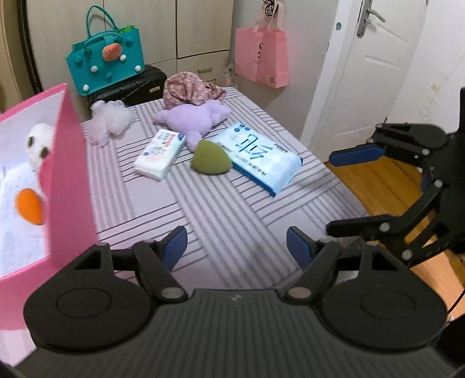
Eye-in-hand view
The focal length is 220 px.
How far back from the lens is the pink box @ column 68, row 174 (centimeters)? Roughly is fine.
16
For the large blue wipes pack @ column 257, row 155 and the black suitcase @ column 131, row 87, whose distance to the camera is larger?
black suitcase
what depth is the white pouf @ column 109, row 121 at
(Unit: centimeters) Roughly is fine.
28
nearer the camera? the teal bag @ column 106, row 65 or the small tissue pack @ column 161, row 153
small tissue pack
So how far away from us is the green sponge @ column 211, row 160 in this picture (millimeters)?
260
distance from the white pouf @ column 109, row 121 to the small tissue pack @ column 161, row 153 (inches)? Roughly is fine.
4
